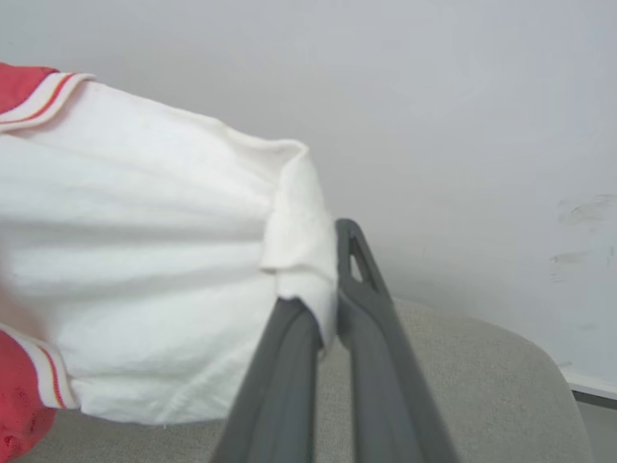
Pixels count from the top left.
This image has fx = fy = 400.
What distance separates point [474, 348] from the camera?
48.0 cm
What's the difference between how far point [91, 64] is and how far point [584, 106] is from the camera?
9.6 cm
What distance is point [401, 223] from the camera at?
60.3 cm
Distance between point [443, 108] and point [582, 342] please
54.2 cm
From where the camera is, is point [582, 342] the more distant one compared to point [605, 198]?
Yes
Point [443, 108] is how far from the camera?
47.4 cm
